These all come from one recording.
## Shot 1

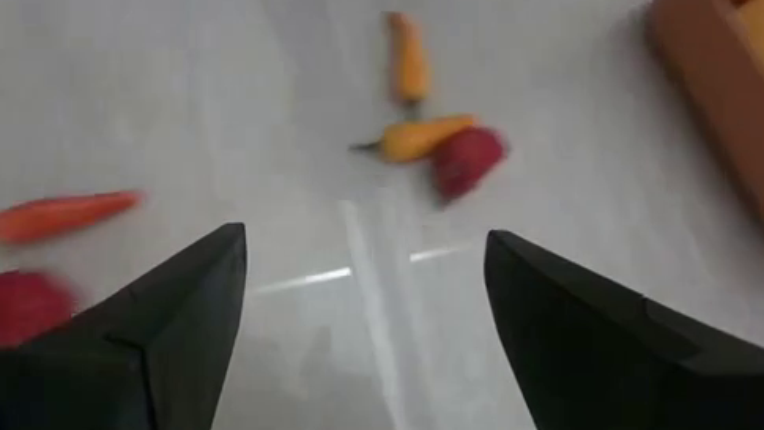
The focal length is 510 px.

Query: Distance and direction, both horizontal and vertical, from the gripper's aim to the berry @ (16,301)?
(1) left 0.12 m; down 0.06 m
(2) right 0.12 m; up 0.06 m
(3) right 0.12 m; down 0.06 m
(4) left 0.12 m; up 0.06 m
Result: (1) left 0.12 m; down 0.06 m
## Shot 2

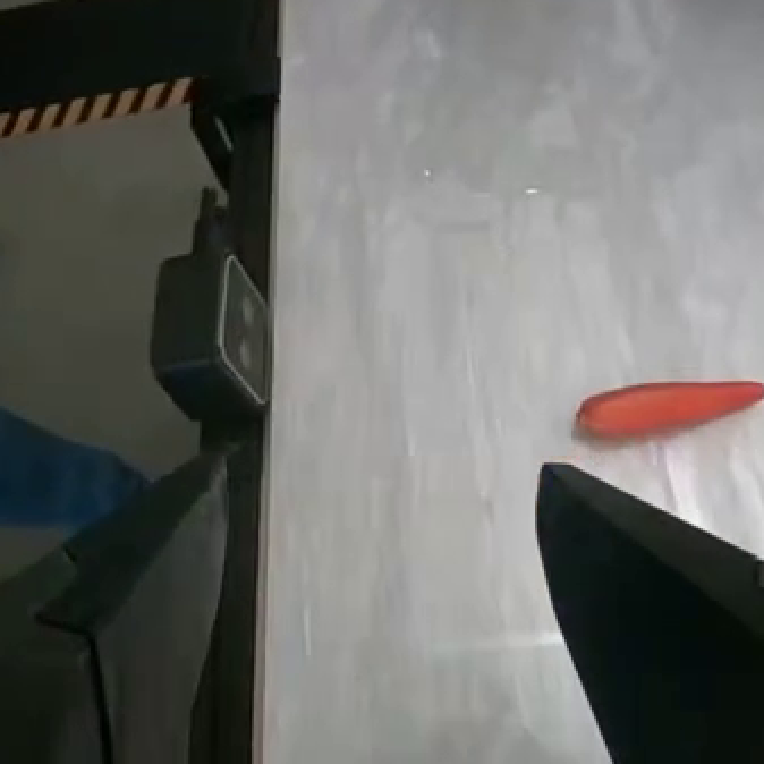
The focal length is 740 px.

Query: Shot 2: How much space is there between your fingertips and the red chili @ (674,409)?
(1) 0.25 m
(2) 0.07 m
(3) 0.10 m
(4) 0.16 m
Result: (4) 0.16 m
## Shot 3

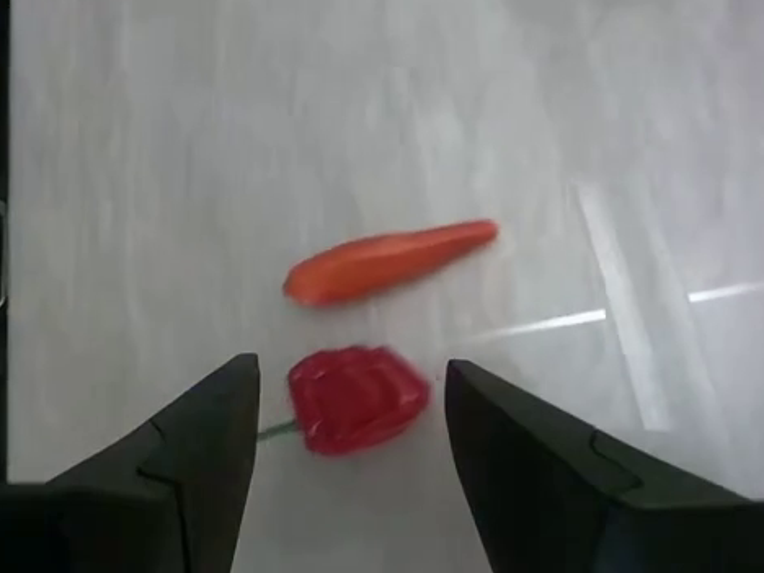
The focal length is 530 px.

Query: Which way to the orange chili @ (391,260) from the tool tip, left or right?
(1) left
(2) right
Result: (2) right
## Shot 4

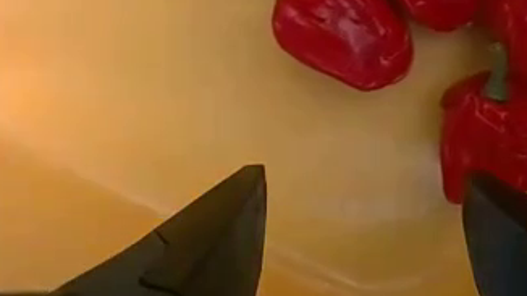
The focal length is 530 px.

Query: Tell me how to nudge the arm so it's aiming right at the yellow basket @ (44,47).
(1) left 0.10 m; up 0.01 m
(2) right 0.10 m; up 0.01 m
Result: (1) left 0.10 m; up 0.01 m
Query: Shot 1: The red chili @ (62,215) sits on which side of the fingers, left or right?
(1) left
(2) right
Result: (1) left
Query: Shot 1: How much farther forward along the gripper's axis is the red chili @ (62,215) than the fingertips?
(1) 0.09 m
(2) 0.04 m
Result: (1) 0.09 m
